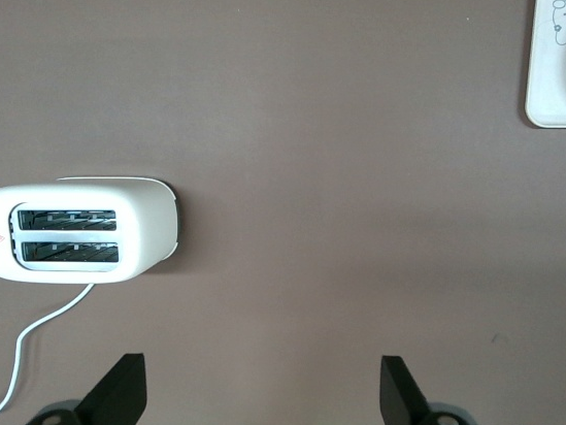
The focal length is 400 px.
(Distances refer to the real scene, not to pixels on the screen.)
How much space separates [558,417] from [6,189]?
36.84 inches

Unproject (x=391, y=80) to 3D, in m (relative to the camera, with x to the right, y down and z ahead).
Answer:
(0.167, -0.202, 0.619)

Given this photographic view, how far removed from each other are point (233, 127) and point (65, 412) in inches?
22.27

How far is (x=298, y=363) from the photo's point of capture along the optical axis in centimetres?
68.5

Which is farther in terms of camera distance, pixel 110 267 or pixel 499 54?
pixel 499 54

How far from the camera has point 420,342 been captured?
669 millimetres

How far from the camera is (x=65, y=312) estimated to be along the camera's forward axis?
694 millimetres

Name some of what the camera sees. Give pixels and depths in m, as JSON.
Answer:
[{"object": "tray", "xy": [558, 96], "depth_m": 0.605}]

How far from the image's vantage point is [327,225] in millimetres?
652

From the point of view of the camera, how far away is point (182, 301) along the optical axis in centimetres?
68.2

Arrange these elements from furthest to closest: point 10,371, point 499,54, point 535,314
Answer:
point 10,371 → point 535,314 → point 499,54

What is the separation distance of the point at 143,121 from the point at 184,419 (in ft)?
1.73

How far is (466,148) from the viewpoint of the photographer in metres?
0.63

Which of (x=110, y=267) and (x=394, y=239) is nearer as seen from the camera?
(x=110, y=267)

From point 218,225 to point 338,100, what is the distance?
277 mm

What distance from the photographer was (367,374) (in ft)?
2.23

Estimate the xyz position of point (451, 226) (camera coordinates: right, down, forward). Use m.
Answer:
(0.272, 0.023, 0.642)

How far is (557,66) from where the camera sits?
23.62 inches
